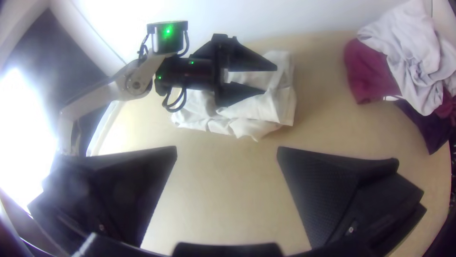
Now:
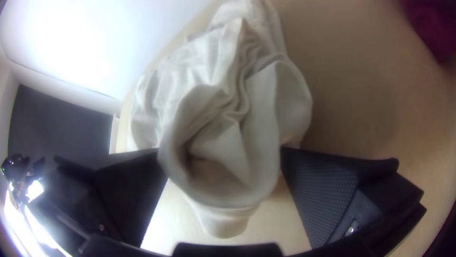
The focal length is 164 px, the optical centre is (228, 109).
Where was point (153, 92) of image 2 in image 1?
hidden
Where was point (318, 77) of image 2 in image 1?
[301, 97]
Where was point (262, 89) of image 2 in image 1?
[283, 89]
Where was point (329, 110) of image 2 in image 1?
[301, 109]
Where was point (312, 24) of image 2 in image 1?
[307, 77]
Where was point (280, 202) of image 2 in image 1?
[273, 140]
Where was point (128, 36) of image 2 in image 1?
hidden
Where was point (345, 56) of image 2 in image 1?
[314, 93]
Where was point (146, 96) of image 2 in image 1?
hidden
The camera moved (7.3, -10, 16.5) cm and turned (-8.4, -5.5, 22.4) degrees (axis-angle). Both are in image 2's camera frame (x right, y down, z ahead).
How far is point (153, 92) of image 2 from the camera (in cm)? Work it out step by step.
Same point in image 1: hidden, so can't triangulate
Depth by eye: about 16.1 cm
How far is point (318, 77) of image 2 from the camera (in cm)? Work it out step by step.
Same point in image 1: (301, 97)
Lens distortion: too large to triangulate
Depth by eye: about 11.5 cm
